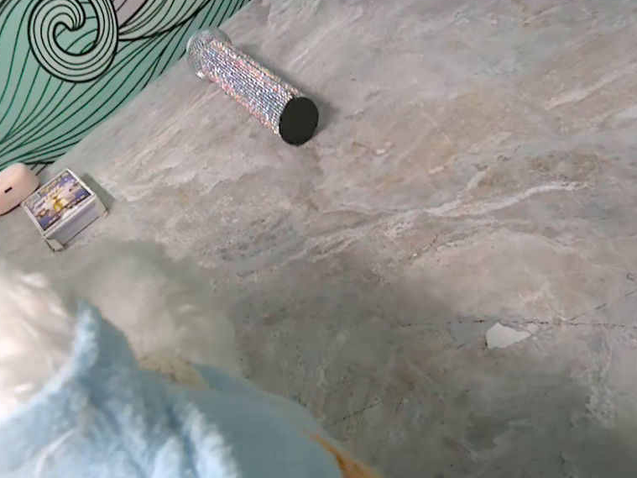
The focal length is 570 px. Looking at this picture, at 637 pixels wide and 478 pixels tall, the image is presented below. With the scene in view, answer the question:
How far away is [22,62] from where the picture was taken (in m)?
0.652

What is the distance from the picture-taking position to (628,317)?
0.277 m

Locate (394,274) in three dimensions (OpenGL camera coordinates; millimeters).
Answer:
(45, -22, -347)

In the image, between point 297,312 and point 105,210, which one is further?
point 105,210

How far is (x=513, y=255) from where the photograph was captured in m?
0.328

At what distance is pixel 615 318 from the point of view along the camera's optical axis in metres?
0.278

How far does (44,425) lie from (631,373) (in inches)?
10.07

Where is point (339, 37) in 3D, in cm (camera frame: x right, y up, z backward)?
(2.0, 18.8, -59.9)

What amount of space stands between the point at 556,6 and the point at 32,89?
0.555 meters

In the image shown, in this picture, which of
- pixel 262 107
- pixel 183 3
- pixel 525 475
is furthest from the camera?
pixel 183 3

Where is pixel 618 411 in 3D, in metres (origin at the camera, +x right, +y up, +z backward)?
(0.128, -0.070, -0.247)

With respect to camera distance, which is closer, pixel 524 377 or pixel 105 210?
pixel 524 377

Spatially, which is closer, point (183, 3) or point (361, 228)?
point (361, 228)

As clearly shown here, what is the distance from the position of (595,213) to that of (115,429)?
312mm

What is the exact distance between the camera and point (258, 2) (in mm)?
759

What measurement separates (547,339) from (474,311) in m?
0.040

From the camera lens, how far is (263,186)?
461 mm

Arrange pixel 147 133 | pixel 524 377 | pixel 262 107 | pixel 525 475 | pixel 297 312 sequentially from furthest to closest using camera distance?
1. pixel 147 133
2. pixel 262 107
3. pixel 297 312
4. pixel 524 377
5. pixel 525 475

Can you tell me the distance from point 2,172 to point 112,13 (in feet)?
0.777

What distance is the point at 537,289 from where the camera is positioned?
306mm

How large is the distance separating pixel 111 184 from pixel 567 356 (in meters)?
0.445

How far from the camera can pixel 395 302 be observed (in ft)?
1.090

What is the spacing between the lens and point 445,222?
0.365 metres
